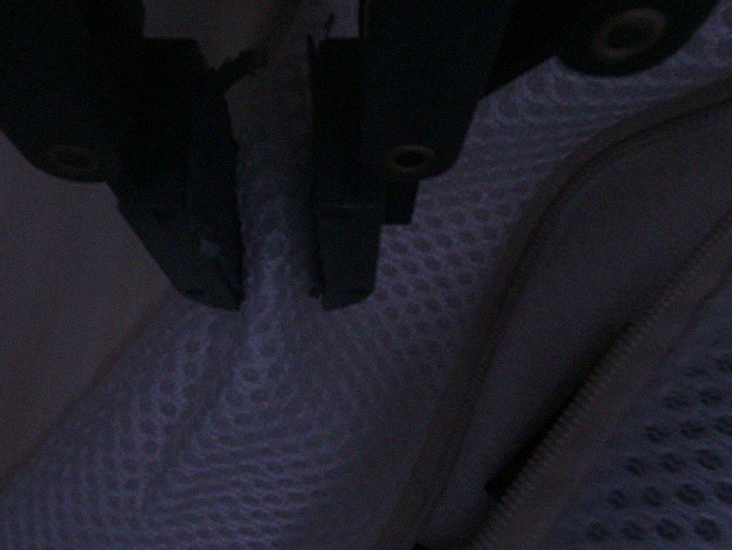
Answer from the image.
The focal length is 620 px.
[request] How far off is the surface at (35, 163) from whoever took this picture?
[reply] 65 mm
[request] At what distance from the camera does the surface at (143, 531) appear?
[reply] 108 mm
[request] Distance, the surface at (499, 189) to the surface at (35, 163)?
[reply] 68 mm
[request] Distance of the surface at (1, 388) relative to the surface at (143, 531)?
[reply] 41 mm
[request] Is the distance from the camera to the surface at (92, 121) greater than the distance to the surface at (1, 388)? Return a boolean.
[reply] false
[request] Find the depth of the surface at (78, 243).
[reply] 110 mm
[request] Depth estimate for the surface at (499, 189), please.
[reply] 102 mm
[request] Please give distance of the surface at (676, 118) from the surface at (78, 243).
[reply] 102 mm
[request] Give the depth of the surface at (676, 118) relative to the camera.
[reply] 97 mm
